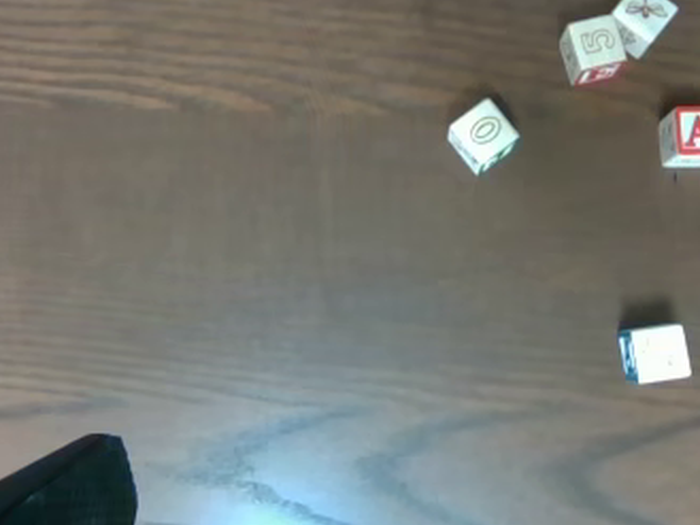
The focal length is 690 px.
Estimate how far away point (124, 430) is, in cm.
40.5
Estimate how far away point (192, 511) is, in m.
0.40
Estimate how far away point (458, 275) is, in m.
0.42
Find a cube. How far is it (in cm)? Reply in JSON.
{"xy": [484, 134], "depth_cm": 40.6}
